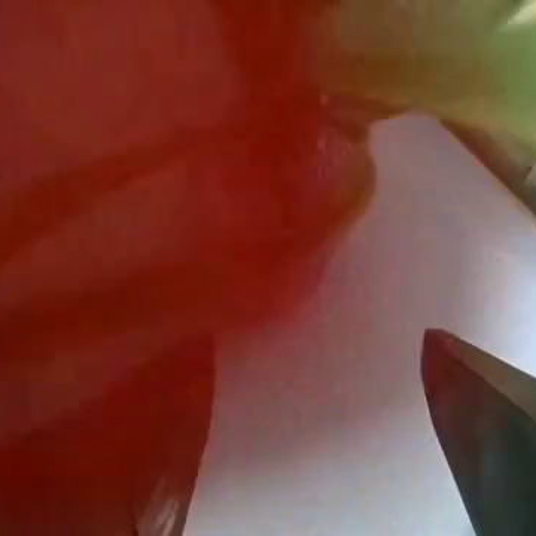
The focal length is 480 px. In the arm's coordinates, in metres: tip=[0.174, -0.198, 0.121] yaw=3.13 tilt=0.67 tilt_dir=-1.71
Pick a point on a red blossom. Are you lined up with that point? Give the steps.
Red blossom: at (17, 224)
Spot straight below the gripper: (274, 388)
Offset right in the image ≈ -0.125 m
Offset up in the image ≈ 0.077 m
Image right, in the arm's axes = (cos(yaw), sin(yaw)) = (cos(3.13), sin(3.13)) = (-1.000, 0.012)
Image up, in the arm's axes = (-sin(yaw), cos(yaw)) = (-0.012, -1.000)
Move = offset right × image right + offset up × image up = -0.125 × (-1.000, 0.012) + 0.077 × (-0.012, -1.000) = (0.124, -0.079) m
New position = tip + move = (0.174, -0.198) + (0.124, -0.079) = (0.298, -0.277) m
Length of the move = √(0.124² + (-0.079)²) = 0.147 m
Lined up (within 0.02 m)? 0.147 ≥ 0.02, so no
